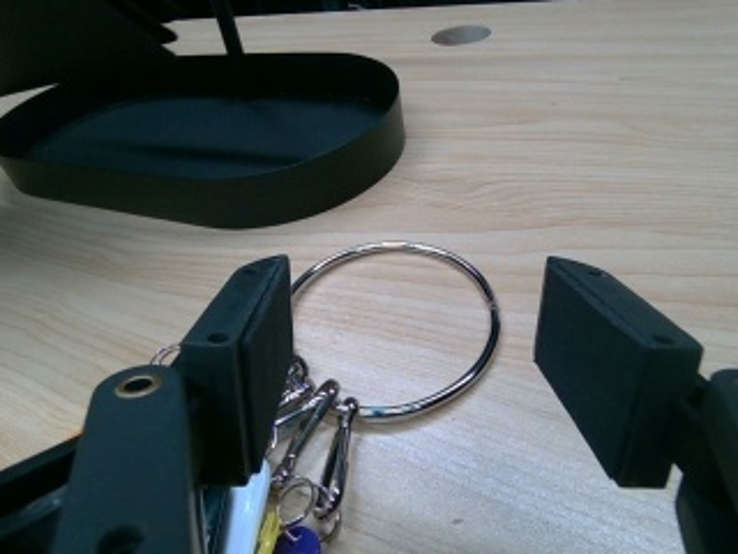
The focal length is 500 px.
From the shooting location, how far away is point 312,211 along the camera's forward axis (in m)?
0.252

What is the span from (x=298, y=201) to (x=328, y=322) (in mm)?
76

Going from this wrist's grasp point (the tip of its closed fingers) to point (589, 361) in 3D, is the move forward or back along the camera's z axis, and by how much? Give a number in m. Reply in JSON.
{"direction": "back", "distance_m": 0.030}

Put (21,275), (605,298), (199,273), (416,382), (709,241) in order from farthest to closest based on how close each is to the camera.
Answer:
(21,275) → (199,273) → (709,241) → (416,382) → (605,298)

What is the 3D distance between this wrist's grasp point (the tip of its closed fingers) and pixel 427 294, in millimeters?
89

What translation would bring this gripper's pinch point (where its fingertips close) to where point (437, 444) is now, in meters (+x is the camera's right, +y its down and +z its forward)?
(0.011, 0.044, 0.040)

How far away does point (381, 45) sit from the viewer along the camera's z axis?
43.4 cm

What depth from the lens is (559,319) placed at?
9.2 centimetres

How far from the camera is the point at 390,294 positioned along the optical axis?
0.203m

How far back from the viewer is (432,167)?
0.271 meters

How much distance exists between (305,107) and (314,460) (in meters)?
0.265

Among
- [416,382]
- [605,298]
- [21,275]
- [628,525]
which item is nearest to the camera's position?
[605,298]

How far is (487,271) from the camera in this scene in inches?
8.06

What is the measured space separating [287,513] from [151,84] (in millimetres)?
387

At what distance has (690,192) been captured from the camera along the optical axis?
22.1 centimetres

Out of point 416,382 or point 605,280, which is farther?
point 416,382

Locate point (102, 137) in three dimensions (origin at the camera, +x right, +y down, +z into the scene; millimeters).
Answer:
(-199, -105, 376)

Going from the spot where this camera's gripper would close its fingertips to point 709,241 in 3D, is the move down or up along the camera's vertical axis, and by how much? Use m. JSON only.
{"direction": "up", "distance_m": 0.021}

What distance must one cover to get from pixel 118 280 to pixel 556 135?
240mm

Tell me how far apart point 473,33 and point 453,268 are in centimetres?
29.6

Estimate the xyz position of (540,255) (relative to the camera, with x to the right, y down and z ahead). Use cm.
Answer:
(7.1, -0.9, 20.7)

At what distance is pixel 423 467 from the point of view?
0.484ft

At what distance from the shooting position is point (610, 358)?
0.251 ft

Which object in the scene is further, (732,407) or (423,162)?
(423,162)

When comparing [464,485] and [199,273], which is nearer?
[464,485]

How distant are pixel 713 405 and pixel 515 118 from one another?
0.262 meters

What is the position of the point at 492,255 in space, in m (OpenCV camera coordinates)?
(0.052, -0.009, 0.211)
